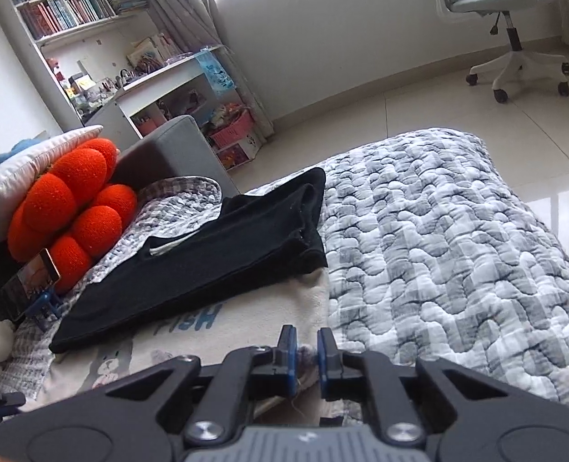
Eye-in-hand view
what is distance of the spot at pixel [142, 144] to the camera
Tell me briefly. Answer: 774 millimeters or so.
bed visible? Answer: Yes
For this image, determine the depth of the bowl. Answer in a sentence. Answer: I don't see the bowl anywhere in the frame.
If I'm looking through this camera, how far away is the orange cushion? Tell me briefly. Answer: About 657 millimeters.
